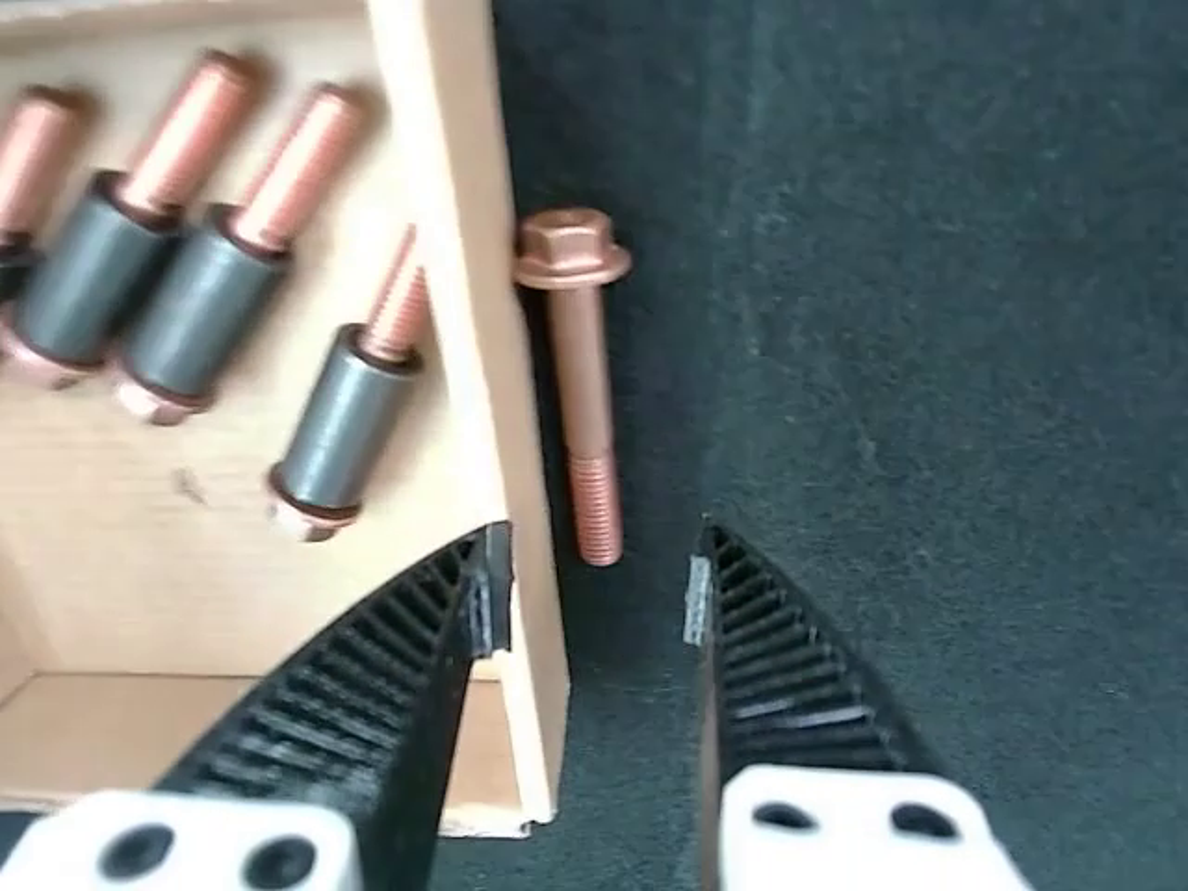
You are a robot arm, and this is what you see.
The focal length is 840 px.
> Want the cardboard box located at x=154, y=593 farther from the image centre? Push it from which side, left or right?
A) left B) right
B
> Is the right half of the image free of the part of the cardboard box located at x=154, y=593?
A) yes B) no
A
